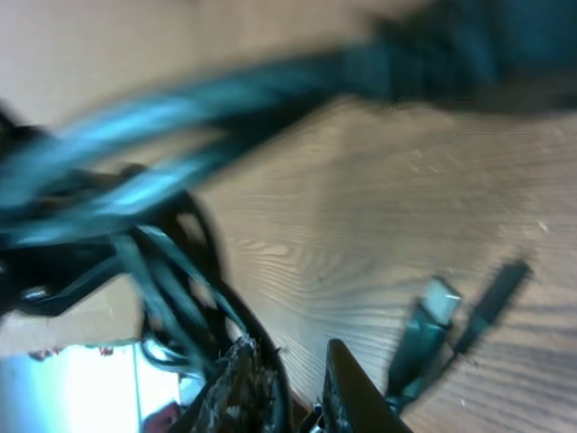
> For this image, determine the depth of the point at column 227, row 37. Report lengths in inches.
around 27.7in
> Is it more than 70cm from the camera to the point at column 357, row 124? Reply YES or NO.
NO
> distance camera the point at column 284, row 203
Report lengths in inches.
around 19.6in
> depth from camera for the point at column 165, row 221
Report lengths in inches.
around 5.2in
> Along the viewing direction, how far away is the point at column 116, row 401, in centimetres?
around 386.5cm
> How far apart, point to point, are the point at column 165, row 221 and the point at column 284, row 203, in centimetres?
around 36.6cm
